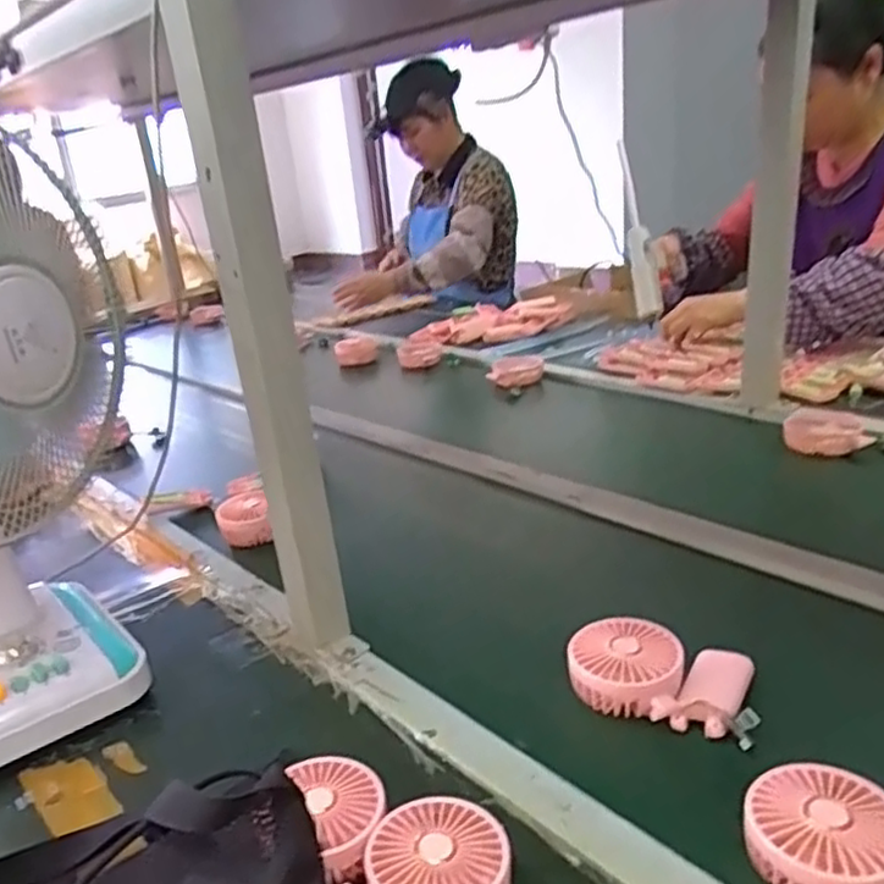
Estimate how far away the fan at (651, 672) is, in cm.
64.4
